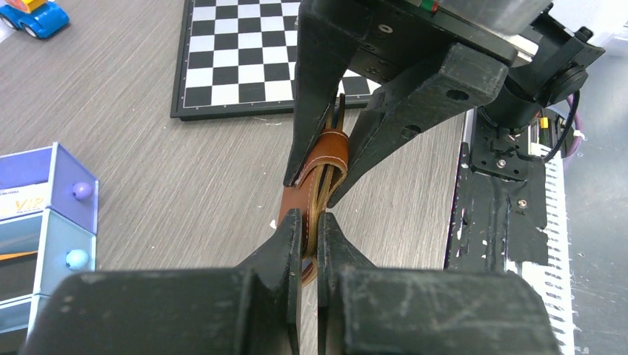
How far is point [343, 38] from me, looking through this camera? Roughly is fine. 10 cm
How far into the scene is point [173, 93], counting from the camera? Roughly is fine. 43 cm
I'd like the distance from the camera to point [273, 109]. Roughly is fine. 42 cm
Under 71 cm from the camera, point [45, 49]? yes
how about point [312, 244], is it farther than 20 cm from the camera no
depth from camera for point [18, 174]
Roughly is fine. 33 cm
